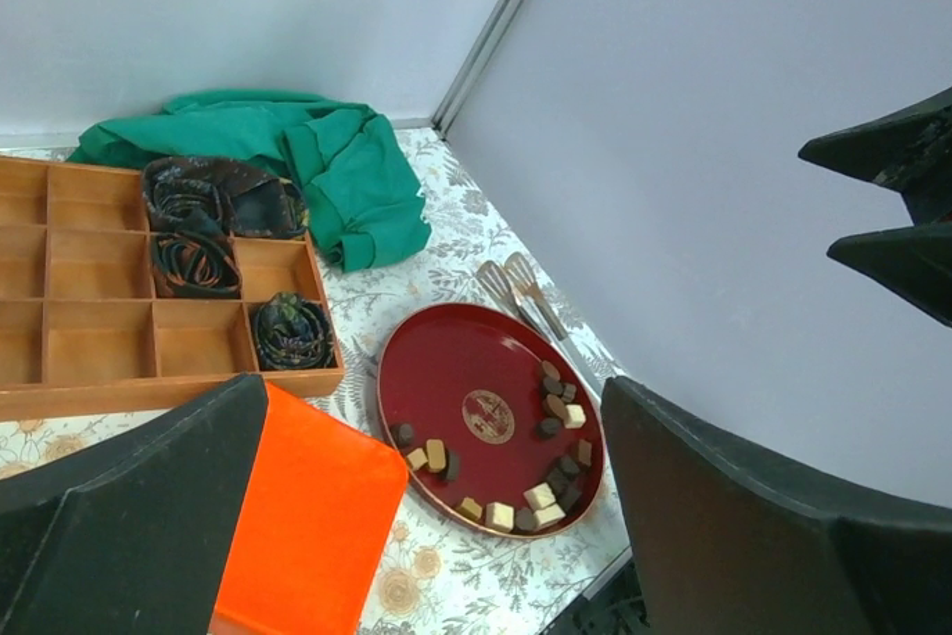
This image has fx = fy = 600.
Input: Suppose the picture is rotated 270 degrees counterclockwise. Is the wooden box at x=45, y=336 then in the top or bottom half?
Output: top
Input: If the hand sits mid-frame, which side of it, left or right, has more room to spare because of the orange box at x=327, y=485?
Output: right
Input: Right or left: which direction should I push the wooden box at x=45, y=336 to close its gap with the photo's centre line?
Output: right
